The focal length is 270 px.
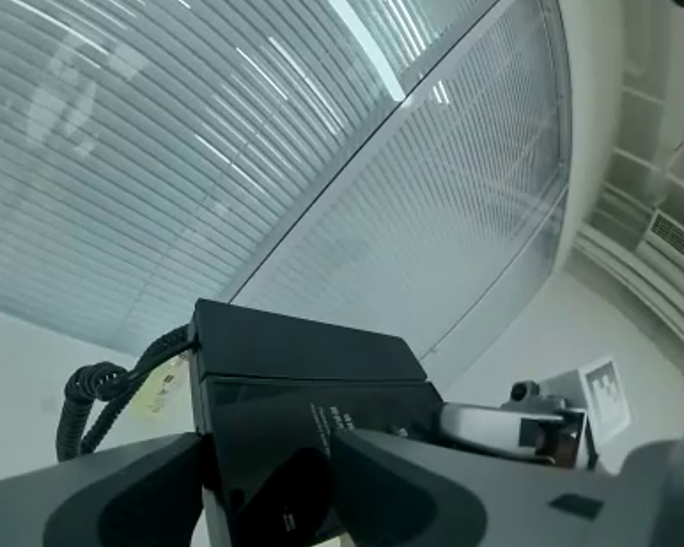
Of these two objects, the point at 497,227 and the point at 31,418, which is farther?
the point at 497,227

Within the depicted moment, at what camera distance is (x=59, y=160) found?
0.231 metres

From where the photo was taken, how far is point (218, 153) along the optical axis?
1.275 feet

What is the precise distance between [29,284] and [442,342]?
5.100ft

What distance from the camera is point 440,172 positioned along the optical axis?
0.720m

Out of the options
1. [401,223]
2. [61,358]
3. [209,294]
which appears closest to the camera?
[61,358]

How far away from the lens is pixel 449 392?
2.128 meters

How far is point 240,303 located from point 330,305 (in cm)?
29.3

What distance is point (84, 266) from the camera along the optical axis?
314 mm

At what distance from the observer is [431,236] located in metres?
0.841

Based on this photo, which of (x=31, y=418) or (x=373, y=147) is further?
(x=373, y=147)

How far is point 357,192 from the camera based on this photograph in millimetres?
593

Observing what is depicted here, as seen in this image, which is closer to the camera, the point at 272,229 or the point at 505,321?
the point at 272,229

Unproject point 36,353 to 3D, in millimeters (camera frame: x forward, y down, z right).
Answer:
(228, 116, -466)

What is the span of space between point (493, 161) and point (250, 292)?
856 mm

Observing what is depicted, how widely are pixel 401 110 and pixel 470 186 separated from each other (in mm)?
430

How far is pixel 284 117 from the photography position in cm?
42.8

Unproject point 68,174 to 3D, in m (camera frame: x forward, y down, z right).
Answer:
(0.248, -0.163, -0.377)

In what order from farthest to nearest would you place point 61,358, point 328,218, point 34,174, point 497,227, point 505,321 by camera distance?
point 505,321 > point 497,227 > point 328,218 > point 61,358 > point 34,174

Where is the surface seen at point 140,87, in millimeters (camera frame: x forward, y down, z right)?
(269, -276, -256)

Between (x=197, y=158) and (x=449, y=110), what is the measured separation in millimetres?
596

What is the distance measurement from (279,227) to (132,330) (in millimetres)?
377

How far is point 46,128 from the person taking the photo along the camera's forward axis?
20.2cm
